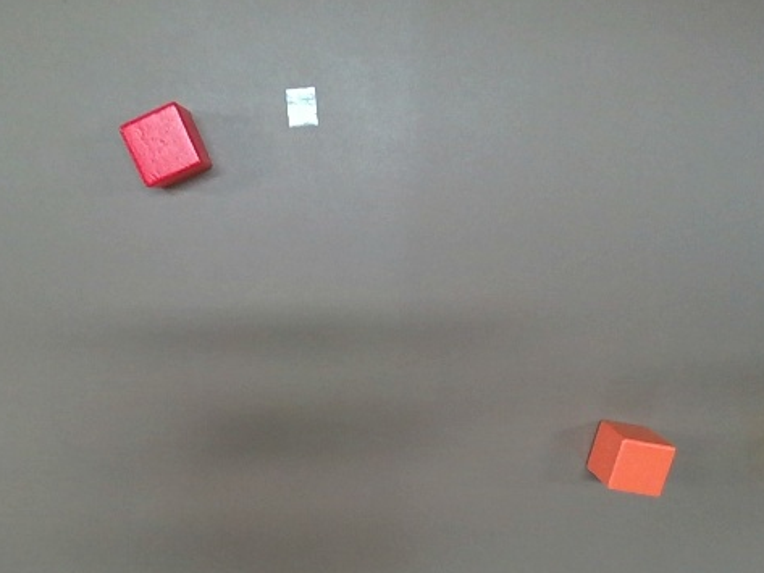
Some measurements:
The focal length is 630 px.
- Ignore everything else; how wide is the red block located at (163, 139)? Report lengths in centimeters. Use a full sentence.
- From the image, the width of the red block located at (163, 139) is estimated at 5.4 centimeters.
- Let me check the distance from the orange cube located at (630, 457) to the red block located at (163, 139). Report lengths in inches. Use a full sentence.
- Taking depth into account, the orange cube located at (630, 457) and the red block located at (163, 139) are 18.5 inches apart.
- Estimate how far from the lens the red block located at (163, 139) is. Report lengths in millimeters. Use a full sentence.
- Relative to the camera, the red block located at (163, 139) sits at a depth of 478 millimeters.
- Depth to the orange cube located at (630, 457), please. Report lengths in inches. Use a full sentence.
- In camera coordinates, the orange cube located at (630, 457) has a depth of 21.4 inches.
